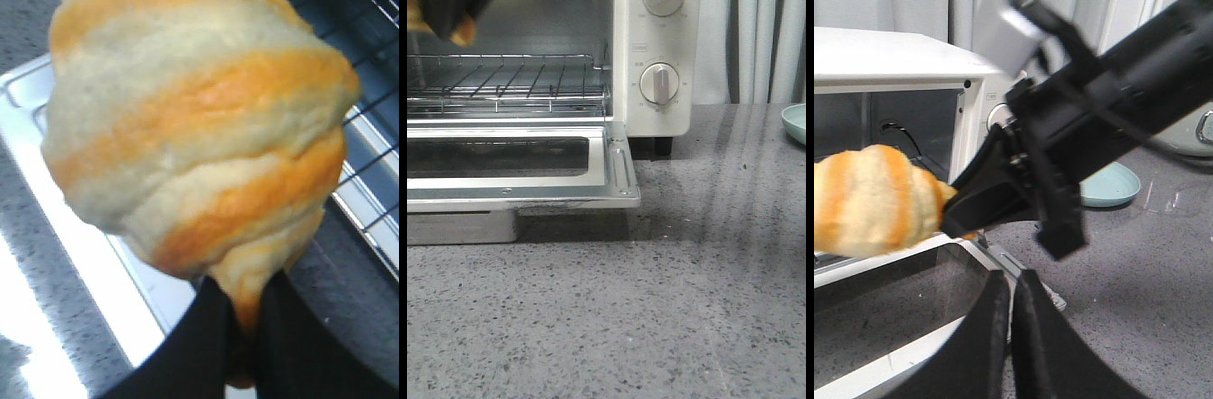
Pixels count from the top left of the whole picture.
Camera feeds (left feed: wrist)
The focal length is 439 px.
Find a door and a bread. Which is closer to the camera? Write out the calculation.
Door: at (94, 264), depth ~ 21.4 cm
Bread: at (200, 120), depth ~ 10.4 cm
Comparison: 10.4 < 21.4
Closer: bread
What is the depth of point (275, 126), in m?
0.106
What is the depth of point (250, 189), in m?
0.106
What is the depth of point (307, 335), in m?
0.078
